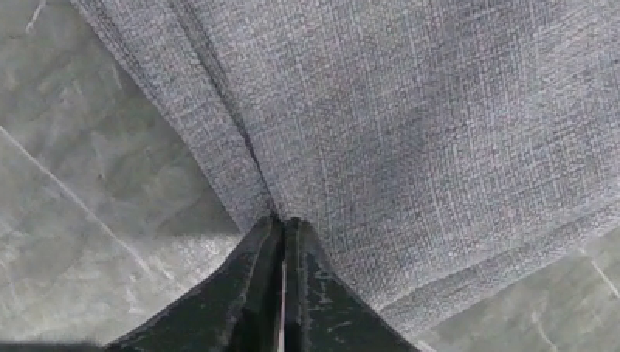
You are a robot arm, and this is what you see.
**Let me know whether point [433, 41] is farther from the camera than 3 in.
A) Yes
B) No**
A

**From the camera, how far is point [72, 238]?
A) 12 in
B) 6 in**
B

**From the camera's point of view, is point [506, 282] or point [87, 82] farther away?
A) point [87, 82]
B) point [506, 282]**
B

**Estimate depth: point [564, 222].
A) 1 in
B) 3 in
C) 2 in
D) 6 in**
D

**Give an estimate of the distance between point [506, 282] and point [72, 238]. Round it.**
4 in

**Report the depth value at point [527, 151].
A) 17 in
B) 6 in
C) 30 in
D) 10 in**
B

